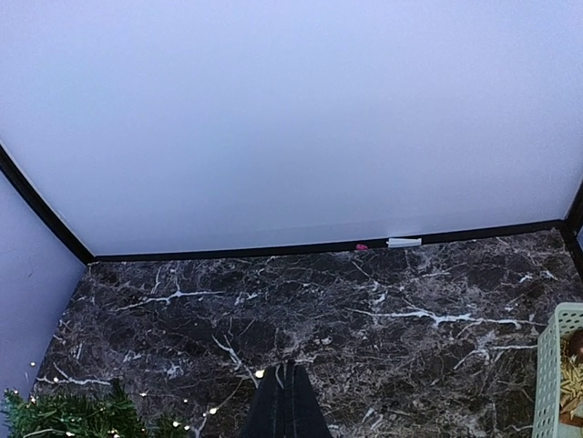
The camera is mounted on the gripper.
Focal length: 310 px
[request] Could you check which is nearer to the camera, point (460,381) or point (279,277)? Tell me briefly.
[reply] Pretty sure it's point (460,381).
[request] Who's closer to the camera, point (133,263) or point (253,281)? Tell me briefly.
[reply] Point (253,281) is in front.
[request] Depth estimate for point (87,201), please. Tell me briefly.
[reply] Approximately 0.612 metres.
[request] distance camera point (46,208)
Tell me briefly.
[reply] Its depth is about 0.647 metres.
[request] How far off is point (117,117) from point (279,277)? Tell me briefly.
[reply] The distance is about 0.393 metres.
